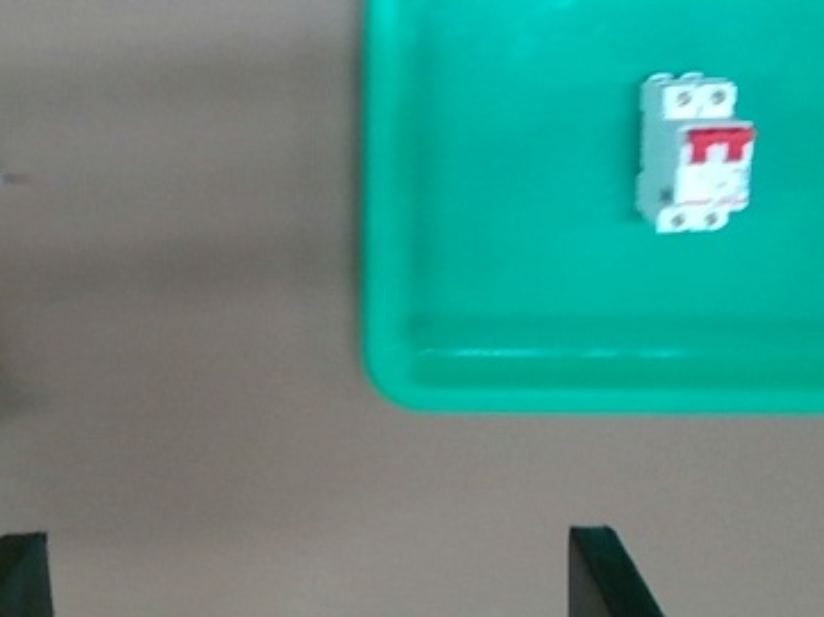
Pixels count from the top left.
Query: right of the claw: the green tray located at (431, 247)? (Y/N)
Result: Y.
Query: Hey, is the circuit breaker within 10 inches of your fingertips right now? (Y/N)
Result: N.
